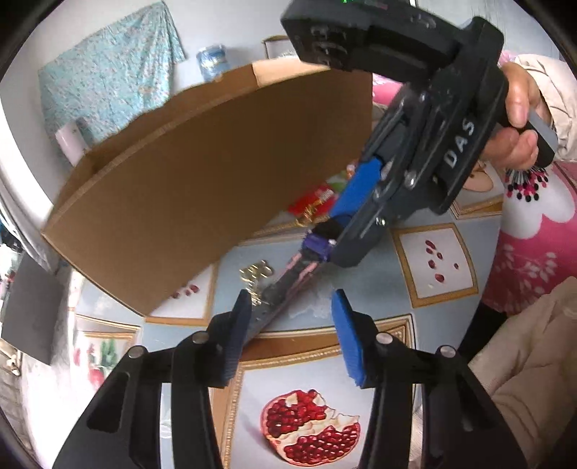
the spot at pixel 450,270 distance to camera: 13.3 centimeters
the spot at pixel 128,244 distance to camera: 11.2 centimeters
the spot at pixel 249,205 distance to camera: 16.5 centimeters
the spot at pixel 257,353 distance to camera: 12.5 centimeters
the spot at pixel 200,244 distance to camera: 15.4 centimeters
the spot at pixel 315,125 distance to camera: 15.8 centimeters
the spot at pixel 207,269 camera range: 17.2 centimeters
